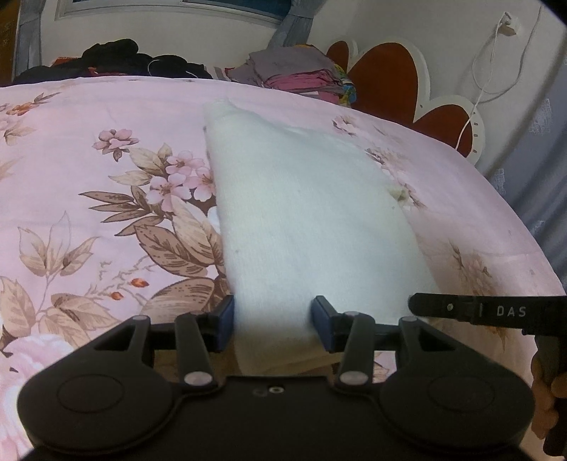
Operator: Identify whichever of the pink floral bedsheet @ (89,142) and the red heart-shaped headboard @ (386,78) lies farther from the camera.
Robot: the red heart-shaped headboard
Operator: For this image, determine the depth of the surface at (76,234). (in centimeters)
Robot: Its depth is about 14.5 centimeters.
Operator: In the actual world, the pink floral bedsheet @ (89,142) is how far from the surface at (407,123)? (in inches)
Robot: About 52.9 inches, straight-line.
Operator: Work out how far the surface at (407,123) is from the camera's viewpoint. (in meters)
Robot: The camera is 1.122 meters from the surface at (407,123).
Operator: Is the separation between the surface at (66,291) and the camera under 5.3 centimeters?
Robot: No
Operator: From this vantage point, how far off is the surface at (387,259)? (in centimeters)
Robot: Somewhere near 20.7 centimeters.
